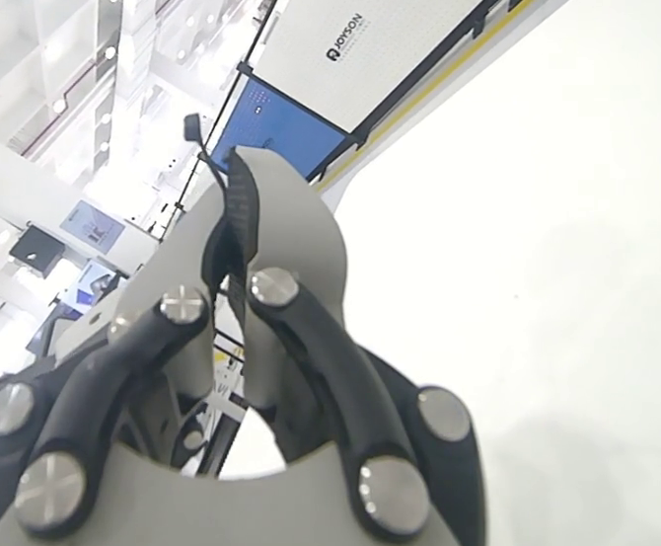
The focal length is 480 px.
> distance camera the spot at column 251, row 14
In metres, please.
7.60 meters
> Depth estimate for the spot at column 514, row 195, please. In metres, please.
0.35 meters
> Using depth, how far is the spot at column 514, row 195 from the spot at column 264, row 79? In metres, please.
2.75 meters
> Depth-wise, the spot at column 25, row 206 or the spot at column 266, row 120: which comes first?
the spot at column 266, row 120
